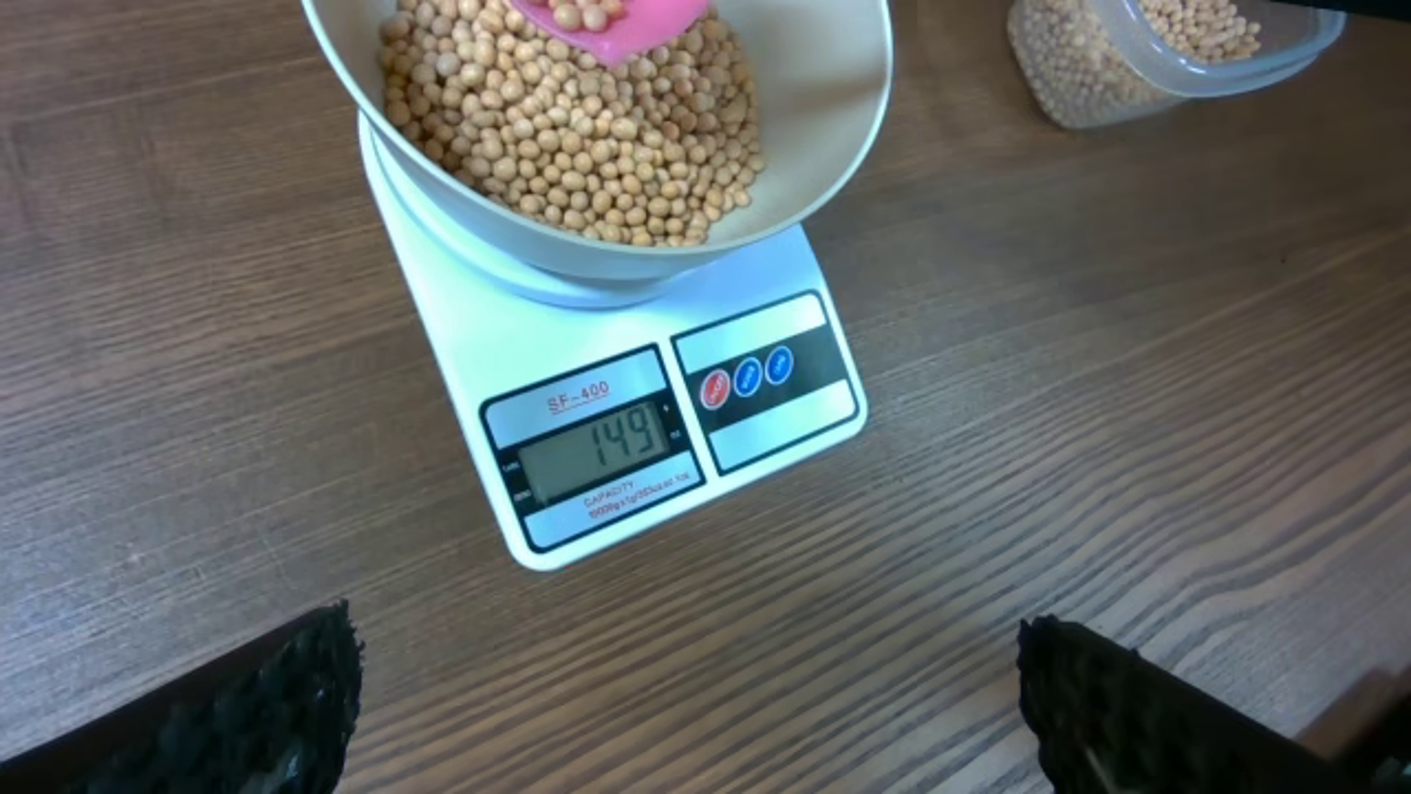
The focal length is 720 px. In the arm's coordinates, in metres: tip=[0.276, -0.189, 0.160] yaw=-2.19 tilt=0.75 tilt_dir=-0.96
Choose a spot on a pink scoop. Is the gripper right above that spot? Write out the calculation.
Pink scoop: at (640, 36)
Spot straight below the gripper: (562, 602)
Offset right in the image ≈ -0.001 m
Offset up in the image ≈ 0.146 m
Image right, in the arm's axes = (cos(yaw), sin(yaw)) = (cos(-2.19), sin(-2.19)) = (-0.580, -0.814)
Image up, in the arm's axes = (-sin(yaw), cos(yaw)) = (0.814, -0.580)
Move = offset right × image right + offset up × image up = -0.001 × (-0.580, -0.814) + 0.146 × (0.814, -0.580) = (0.119, -0.084) m
New position = tip + move = (0.276, -0.189) + (0.119, -0.084) = (0.395, -0.273) m
Distance to move = √(0.119² + (-0.084)²) = 0.146 m
Lined up (within 0.02 m)? 0.146 ≥ 0.02, so no
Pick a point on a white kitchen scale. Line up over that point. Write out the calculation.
White kitchen scale: at (644, 389)
Spot straight below the gripper: (562, 602)
Offset right in the image ≈ 0.023 m
Offset up in the image ≈ 0.076 m
Image right, in the arm's axes = (cos(yaw), sin(yaw)) = (cos(-2.19), sin(-2.19)) = (-0.580, -0.814)
Image up, in the arm's axes = (-sin(yaw), cos(yaw)) = (0.814, -0.580)
Move = offset right × image right + offset up × image up = 0.023 × (-0.580, -0.814) + 0.076 × (0.814, -0.580) = (0.049, -0.063) m
New position = tip + move = (0.276, -0.189) + (0.049, -0.063) = (0.325, -0.252) m
Distance to move = √(0.049² + (-0.063)²) = 0.080 m
Lined up before the move (within 0.02 m)? 0.080 ≥ 0.02, so no
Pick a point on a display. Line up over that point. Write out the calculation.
Display: at (580, 455)
Spot straight below the gripper: (562, 602)
Offset right in the image ≈ 0.001 m
Offset up in the image ≈ 0.050 m
Image right, in the arm's axes = (cos(yaw), sin(yaw)) = (cos(-2.19), sin(-2.19)) = (-0.580, -0.814)
Image up, in the arm's axes = (-sin(yaw), cos(yaw)) = (0.814, -0.580)
Move = offset right × image right + offset up × image up = 0.001 × (-0.580, -0.814) + 0.050 × (0.814, -0.580) = (0.040, -0.030) m
New position = tip + move = (0.276, -0.189) + (0.040, -0.030) = (0.316, -0.219) m
Distance to move = √(0.040² + (-0.030)²) = 0.050 m
Lined up before the move (within 0.02 m)? 0.050 ≥ 0.02, so no
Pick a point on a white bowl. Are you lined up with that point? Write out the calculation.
White bowl: at (816, 40)
Spot straight below the gripper: (562, 602)
Offset right in the image ≈ 0.069 m
Offset up in the image ≈ 0.191 m
Image right, in the arm's axes = (cos(yaw), sin(yaw)) = (cos(-2.19), sin(-2.19)) = (-0.580, -0.814)
Image up, in the arm's axes = (-sin(yaw), cos(yaw)) = (0.814, -0.580)
Move = offset right × image right + offset up × image up = 0.069 × (-0.580, -0.814) + 0.191 × (0.814, -0.580) = (0.115, -0.167) m
New position = tip + move = (0.276, -0.189) + (0.115, -0.167) = (0.391, -0.356) m
Distance to move = √(0.115² + (-0.167)²) = 0.203 m
Lined up (within 0.02 m)? 0.203 ≥ 0.02, so no
